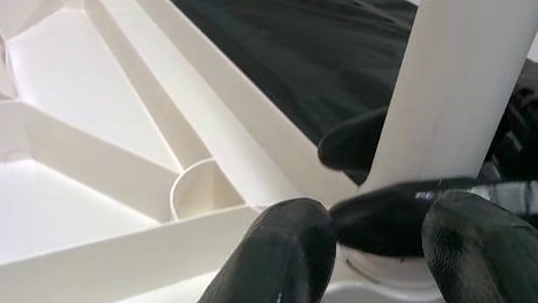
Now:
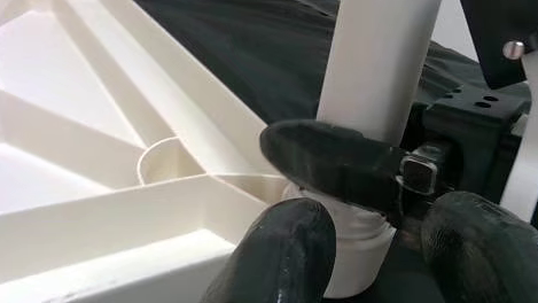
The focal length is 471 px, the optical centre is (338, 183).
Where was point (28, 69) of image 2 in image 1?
[58, 73]
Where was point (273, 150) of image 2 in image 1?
moved
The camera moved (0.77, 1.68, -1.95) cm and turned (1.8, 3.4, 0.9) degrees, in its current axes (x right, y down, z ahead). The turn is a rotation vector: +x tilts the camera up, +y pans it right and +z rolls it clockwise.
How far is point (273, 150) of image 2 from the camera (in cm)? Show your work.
In image 1: it moved, so can't triangulate
Depth by eye: about 17.0 cm
